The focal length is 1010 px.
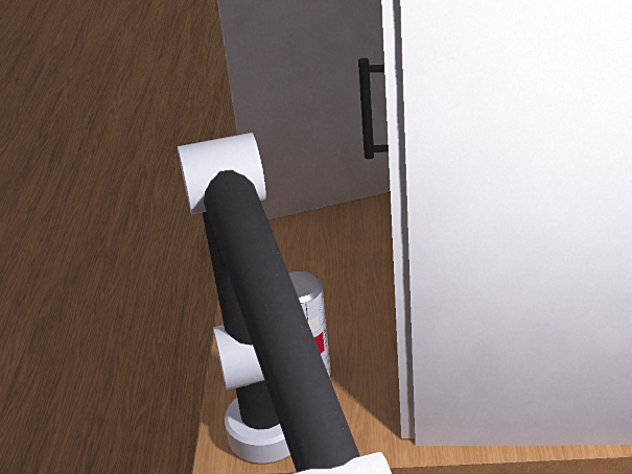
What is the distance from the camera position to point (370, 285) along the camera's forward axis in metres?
1.274

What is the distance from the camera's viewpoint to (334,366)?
116.1 centimetres

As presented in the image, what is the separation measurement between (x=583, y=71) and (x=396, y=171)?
177 millimetres

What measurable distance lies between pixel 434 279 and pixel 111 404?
159.8cm

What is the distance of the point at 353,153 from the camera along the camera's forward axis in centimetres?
138.2

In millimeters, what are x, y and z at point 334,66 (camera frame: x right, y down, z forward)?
(24, -219, 1298)

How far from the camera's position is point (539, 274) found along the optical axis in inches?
35.74

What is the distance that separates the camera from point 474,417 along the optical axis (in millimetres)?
1023

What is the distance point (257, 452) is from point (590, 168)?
450 millimetres

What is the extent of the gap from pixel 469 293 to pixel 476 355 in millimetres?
78

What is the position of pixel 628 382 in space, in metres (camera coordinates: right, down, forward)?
(0.306, 0.143, 0.979)

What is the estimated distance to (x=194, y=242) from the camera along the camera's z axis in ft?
9.369

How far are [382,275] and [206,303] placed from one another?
1.402 m

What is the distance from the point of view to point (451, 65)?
31.16 inches

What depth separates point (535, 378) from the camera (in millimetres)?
985

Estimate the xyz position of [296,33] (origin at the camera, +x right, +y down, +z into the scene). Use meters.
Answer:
(-0.025, -0.252, 1.258)

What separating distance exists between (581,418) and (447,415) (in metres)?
0.135

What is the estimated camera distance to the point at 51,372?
247.3cm
